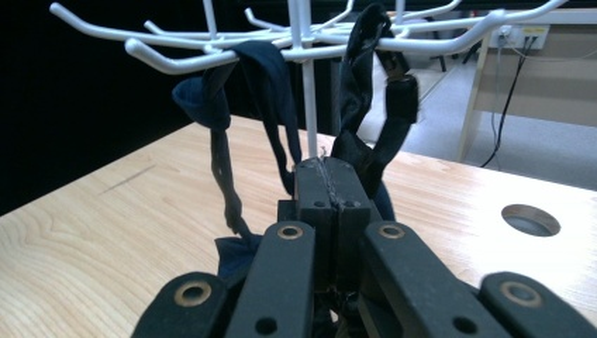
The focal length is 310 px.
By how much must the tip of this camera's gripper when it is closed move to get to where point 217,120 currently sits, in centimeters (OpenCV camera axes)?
(-4.3, -2.7, 1.8)

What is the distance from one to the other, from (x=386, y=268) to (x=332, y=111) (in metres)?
1.55

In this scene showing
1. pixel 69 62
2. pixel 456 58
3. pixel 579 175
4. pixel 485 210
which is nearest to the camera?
pixel 485 210

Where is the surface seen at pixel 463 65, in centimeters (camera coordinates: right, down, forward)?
(165.5, -102.9, 303.0)

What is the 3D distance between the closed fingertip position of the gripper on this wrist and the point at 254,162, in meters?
0.34

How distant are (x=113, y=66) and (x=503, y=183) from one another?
1070mm

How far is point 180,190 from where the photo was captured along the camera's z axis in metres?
0.40

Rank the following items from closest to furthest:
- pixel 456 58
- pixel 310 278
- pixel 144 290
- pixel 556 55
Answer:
1. pixel 310 278
2. pixel 144 290
3. pixel 556 55
4. pixel 456 58

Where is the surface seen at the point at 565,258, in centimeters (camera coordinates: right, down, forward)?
(23.7, 7.9, 26.9)

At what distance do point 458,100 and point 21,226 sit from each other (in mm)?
2509

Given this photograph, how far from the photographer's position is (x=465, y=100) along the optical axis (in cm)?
225.7

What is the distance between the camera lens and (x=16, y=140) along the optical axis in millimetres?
792

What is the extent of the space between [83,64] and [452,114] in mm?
2061

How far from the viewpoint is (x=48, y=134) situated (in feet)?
2.78

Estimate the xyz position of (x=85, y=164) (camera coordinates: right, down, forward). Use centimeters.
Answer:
(-66.1, -1.5, 94.5)

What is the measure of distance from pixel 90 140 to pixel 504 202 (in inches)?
42.13

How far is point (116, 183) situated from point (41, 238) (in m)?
0.11

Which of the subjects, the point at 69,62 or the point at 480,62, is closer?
the point at 69,62

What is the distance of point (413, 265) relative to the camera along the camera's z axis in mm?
61

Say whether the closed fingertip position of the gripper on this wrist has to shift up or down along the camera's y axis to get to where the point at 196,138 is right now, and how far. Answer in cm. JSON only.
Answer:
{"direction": "up", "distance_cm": 5.9}

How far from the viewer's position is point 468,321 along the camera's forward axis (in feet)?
0.16

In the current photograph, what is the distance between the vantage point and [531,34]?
1077 mm

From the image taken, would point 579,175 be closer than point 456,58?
Yes

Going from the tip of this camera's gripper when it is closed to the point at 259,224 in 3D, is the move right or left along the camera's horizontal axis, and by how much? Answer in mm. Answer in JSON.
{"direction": "left", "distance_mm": 50}

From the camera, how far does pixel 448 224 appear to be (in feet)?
1.03

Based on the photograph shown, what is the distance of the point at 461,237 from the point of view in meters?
0.30

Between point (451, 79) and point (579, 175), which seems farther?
point (451, 79)
